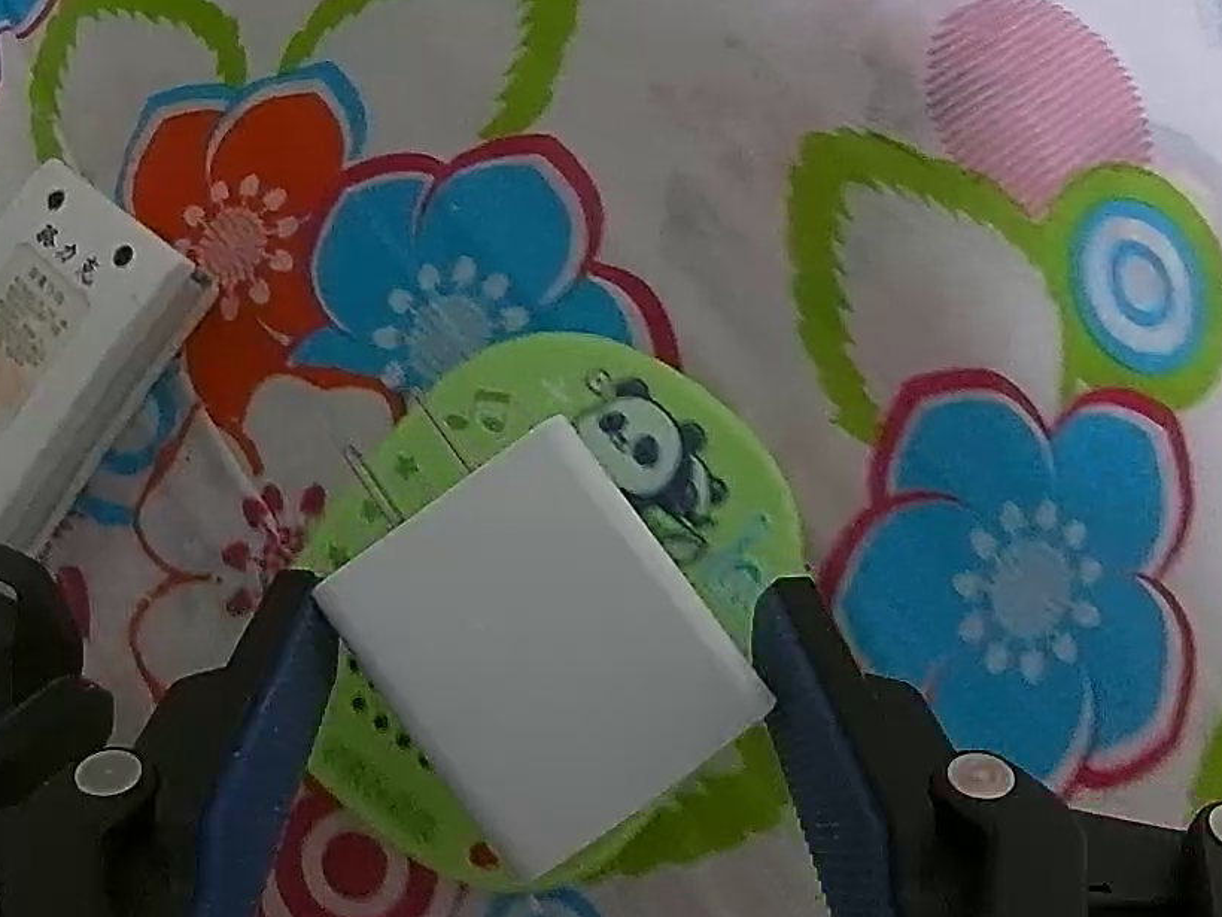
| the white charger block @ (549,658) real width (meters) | 0.038 |
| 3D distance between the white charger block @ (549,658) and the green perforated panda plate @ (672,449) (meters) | 0.053 |
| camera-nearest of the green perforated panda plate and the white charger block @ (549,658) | white charger block |
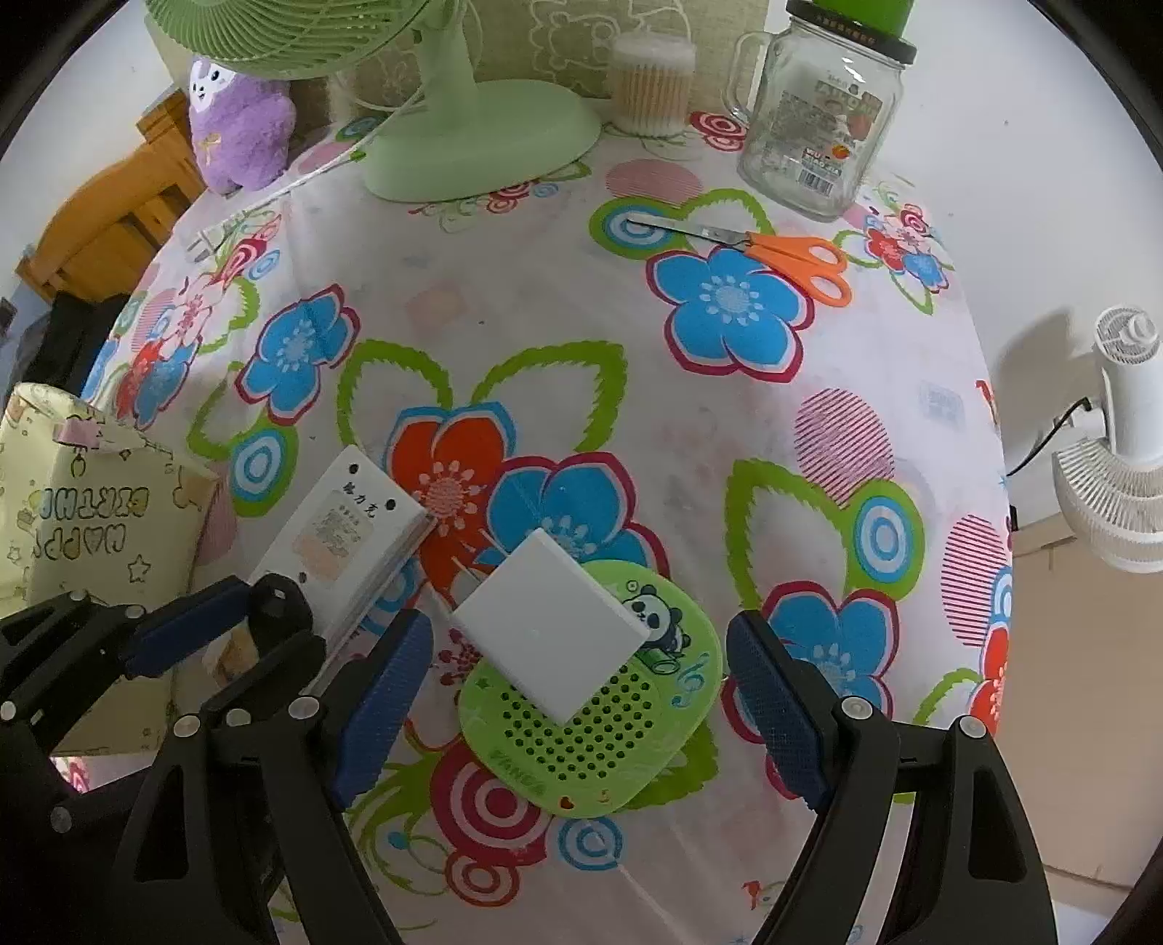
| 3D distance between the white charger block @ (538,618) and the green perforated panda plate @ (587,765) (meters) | 0.060 |
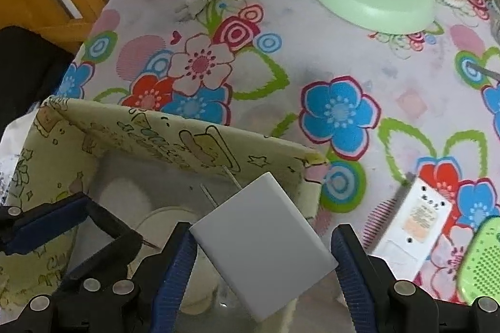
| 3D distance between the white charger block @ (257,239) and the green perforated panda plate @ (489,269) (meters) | 0.248 |
